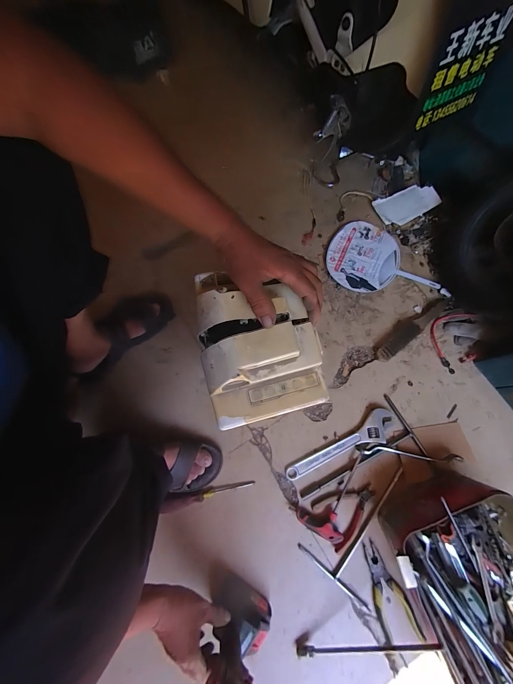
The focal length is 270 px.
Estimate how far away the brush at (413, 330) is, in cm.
71.1
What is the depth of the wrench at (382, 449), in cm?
61.7
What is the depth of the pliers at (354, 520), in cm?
60.1
